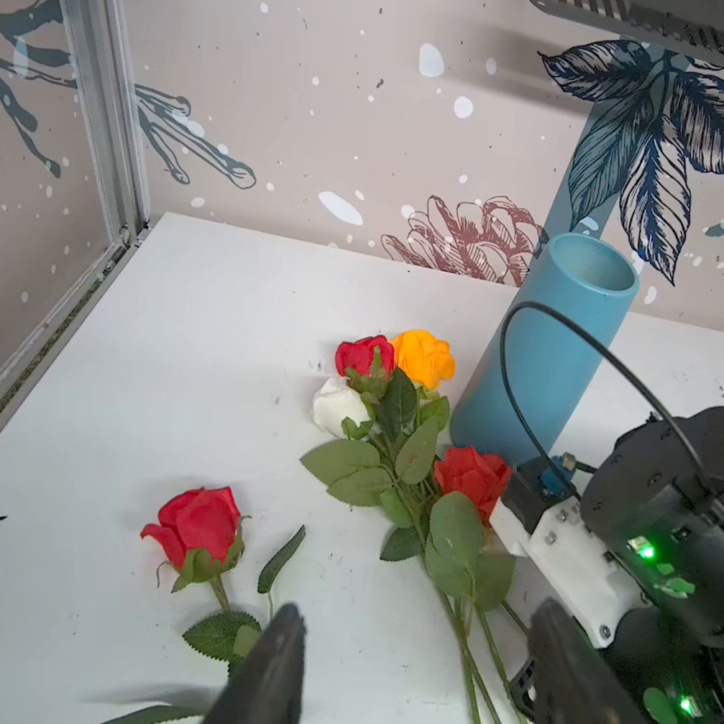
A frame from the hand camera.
Please report the distance between the fingertips and the blue vase located at (594, 298). Roughly is fine. Say it as you would aloud.

Twenty-eight centimetres

Is the gripper more to the left than the red rose located at (200, 520) is?

No

Approach-axis distance from fingertips to the red rose located at (200, 520), please. Roughly is fine. Say it as you would aloud.

Eighteen centimetres

